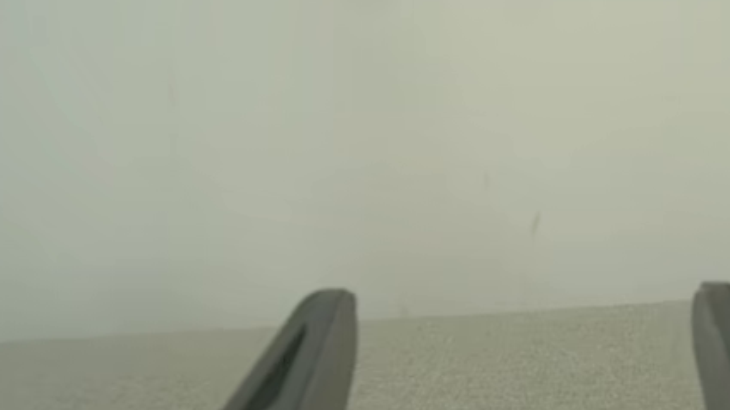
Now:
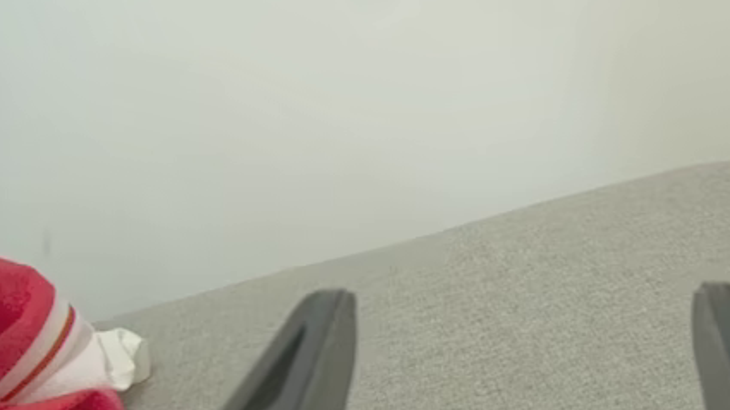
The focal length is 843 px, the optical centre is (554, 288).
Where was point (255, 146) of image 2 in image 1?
out of view
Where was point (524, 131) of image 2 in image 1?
out of view
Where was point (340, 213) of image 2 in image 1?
out of view
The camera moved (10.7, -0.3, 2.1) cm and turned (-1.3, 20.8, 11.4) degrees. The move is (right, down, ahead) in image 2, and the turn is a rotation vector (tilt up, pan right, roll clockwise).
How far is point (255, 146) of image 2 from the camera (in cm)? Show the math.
Match in image 1: out of view, so can't triangulate
Depth by eye ≈ 60.1 cm
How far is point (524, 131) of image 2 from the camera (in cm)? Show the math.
Match in image 1: out of view, so can't triangulate
Depth by eye ≈ 64.9 cm
